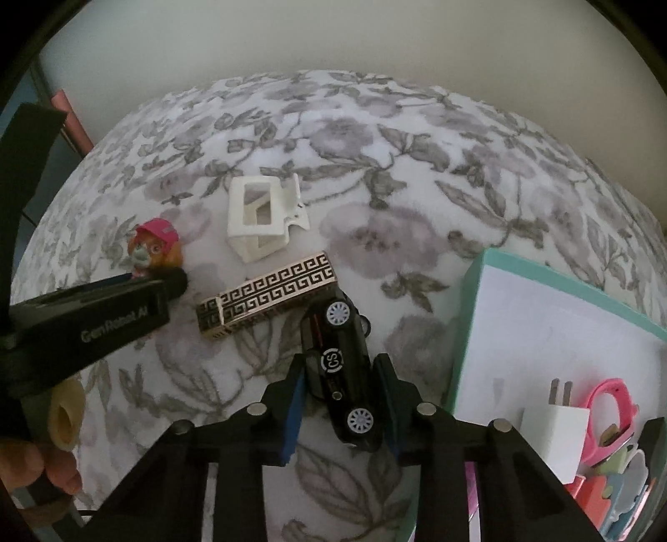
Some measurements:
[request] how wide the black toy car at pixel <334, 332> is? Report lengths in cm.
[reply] 2.7 centimeters
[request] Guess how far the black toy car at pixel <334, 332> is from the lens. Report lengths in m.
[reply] 0.104 meters
